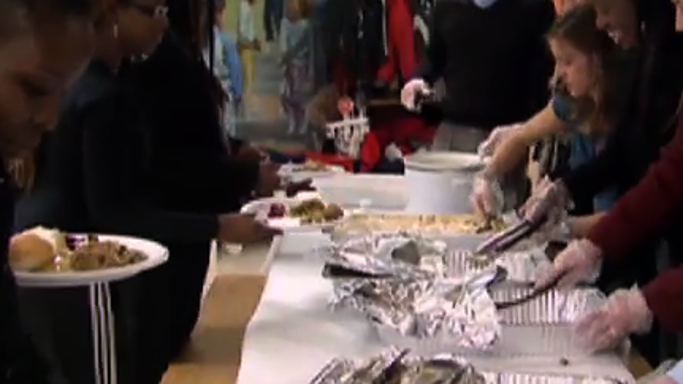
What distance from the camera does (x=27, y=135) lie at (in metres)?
1.04

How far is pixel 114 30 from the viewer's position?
7.14 feet

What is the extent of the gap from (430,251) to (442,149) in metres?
2.15

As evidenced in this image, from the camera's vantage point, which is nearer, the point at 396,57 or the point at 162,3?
the point at 162,3

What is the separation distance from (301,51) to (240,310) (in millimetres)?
4585

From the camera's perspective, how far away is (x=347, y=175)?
3.27 m

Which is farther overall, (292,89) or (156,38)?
(292,89)

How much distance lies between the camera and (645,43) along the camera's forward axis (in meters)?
2.47

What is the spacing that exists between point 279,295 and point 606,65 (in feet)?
3.37

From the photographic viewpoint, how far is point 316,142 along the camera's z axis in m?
6.71

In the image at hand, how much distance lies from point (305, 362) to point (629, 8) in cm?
121

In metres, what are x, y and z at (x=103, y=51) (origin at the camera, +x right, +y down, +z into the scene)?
(-0.41, -0.24, 2.14)

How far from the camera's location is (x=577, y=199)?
2.70 metres

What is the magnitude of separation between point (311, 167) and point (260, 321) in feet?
6.00

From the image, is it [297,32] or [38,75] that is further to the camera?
[297,32]

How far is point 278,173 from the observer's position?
297 centimetres

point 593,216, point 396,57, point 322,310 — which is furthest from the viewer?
point 396,57

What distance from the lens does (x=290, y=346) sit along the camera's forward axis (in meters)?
1.74

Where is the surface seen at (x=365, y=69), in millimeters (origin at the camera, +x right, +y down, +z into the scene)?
(129, -659, 6554)

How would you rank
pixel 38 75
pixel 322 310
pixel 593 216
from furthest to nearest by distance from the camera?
pixel 593 216 > pixel 322 310 > pixel 38 75

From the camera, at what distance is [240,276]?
8.01 feet

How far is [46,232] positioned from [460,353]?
0.71 meters

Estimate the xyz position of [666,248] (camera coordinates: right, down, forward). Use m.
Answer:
(0.65, 0.11, 2.42)
